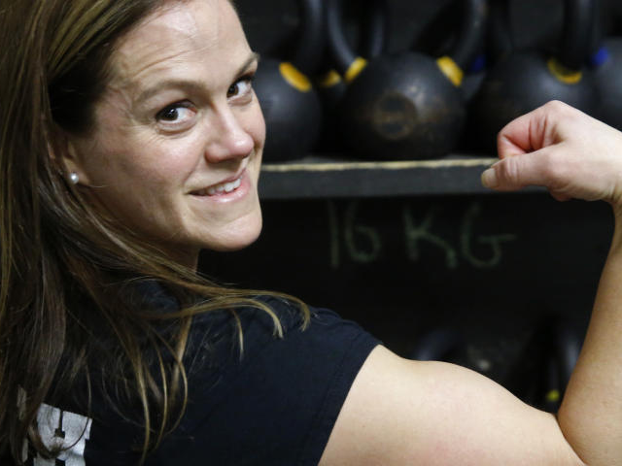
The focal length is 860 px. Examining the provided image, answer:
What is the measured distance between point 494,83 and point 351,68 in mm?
257

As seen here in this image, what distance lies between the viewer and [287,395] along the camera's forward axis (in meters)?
0.61

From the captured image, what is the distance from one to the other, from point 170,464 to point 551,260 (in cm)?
133

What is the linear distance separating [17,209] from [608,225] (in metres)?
1.35

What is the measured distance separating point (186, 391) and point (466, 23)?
1046 mm

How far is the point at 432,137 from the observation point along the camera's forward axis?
139 cm

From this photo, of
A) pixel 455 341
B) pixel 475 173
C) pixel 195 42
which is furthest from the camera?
pixel 455 341

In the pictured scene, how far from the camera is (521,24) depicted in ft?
5.65

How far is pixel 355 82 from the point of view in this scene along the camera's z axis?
1.46 metres

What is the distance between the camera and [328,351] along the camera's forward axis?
621 millimetres

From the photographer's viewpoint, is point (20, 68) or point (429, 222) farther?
point (429, 222)

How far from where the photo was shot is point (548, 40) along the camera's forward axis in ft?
5.64

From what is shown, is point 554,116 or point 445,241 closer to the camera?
point 554,116

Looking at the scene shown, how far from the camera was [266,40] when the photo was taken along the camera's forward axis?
1785 mm

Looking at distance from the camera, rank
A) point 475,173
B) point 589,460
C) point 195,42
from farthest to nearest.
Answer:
point 475,173, point 195,42, point 589,460

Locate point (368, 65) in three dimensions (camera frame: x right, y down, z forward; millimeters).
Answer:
(98, -284, 1465)

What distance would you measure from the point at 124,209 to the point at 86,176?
0.14 ft

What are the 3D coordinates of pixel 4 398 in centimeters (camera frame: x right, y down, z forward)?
(-26, 14, 75)

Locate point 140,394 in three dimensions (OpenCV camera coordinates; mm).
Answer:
(-125, 119, 636)

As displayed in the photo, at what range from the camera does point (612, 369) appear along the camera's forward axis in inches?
24.3

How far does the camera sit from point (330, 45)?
154 centimetres

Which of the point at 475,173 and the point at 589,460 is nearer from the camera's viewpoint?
the point at 589,460

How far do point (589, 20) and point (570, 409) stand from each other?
91cm
